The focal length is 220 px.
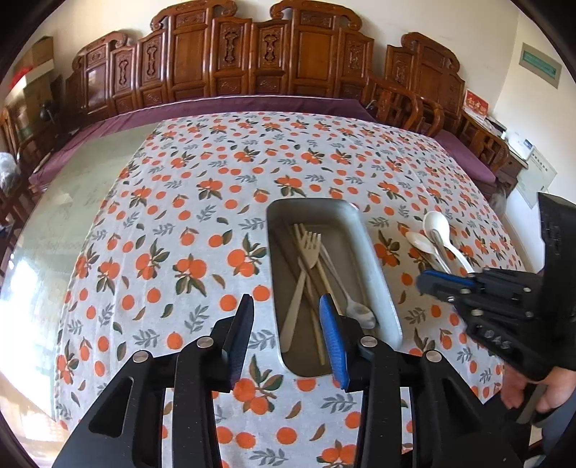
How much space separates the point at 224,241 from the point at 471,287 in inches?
11.61

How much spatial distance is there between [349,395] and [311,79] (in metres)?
1.366

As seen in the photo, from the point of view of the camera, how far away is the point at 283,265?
28.5cm

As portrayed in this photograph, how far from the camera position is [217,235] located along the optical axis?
30.5 cm

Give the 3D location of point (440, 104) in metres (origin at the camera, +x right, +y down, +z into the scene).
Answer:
(1.083, -0.996, 1.046)

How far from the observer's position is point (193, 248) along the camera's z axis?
0.289 meters

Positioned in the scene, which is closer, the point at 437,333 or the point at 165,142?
the point at 437,333

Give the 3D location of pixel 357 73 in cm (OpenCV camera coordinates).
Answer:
(40.9, -100.9, 96.9)

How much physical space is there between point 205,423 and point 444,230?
432mm

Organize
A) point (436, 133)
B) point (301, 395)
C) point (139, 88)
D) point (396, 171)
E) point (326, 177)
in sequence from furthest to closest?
point (139, 88)
point (436, 133)
point (396, 171)
point (326, 177)
point (301, 395)

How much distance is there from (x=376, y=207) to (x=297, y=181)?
5.86 inches

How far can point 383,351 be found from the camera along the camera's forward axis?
0.240 ft

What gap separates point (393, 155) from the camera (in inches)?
19.82

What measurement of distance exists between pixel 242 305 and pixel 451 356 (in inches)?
11.97

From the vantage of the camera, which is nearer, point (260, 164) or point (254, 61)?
point (260, 164)

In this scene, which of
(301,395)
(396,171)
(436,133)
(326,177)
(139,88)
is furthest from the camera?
(139,88)

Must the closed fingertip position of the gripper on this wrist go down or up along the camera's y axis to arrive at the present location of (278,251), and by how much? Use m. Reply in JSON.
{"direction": "up", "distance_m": 0.027}

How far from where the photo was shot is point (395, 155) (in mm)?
507

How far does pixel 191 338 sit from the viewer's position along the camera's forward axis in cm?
21.9

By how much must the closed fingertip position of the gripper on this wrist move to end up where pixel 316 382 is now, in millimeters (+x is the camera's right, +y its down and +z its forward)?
(31, 113, 74)

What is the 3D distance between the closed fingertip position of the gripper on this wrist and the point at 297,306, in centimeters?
11.8

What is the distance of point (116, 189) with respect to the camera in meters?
0.349

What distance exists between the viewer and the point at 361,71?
0.958 metres

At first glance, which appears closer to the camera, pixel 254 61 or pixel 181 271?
pixel 181 271

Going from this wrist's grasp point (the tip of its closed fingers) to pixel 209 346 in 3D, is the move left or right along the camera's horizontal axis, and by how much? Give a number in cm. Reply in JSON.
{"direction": "left", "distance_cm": 3.0}

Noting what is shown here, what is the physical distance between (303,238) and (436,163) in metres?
0.541

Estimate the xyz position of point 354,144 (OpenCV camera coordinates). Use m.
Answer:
(0.172, -0.258, 0.509)
